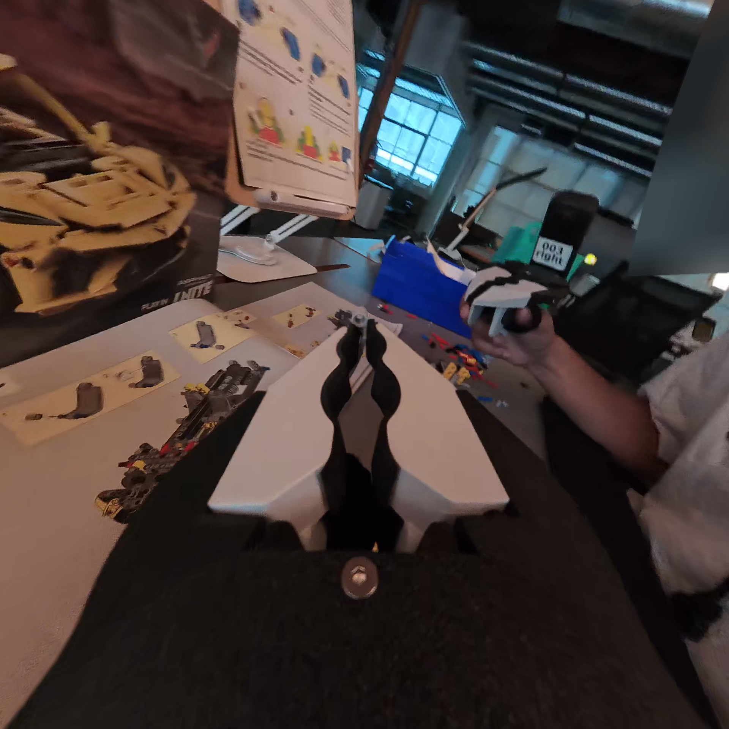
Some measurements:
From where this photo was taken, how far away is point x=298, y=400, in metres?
Roughly 0.092m.
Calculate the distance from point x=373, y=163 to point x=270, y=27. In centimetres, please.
About 462.4cm.
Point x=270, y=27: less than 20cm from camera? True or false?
False.
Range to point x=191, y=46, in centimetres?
That's 23.2cm.
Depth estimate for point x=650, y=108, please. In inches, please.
I'd estimate 153.8in.
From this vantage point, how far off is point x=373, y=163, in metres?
4.304m.
